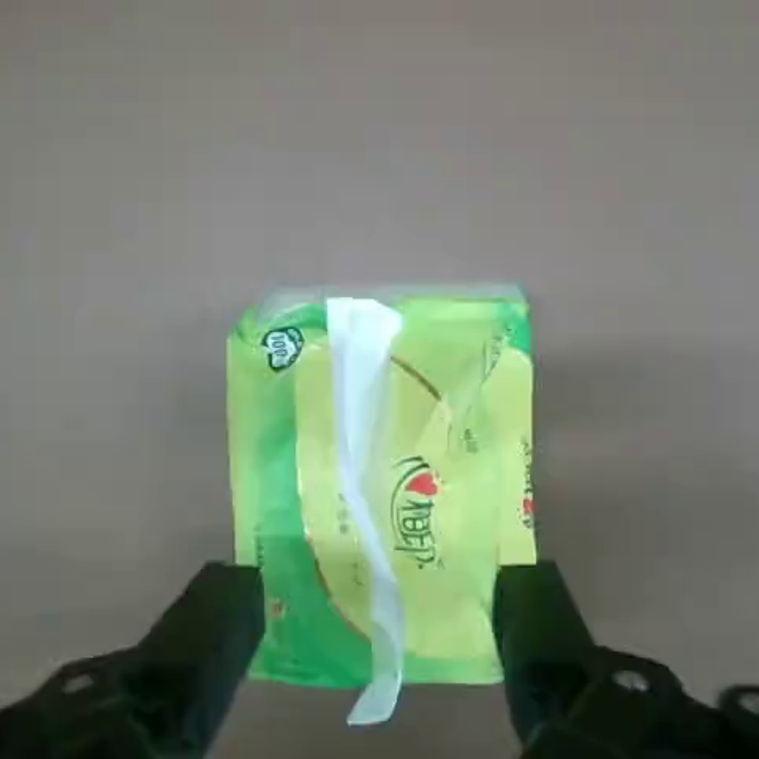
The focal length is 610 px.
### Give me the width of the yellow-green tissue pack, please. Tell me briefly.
My estimate is 100 millimeters.

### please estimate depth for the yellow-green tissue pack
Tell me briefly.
176 millimeters from the camera.

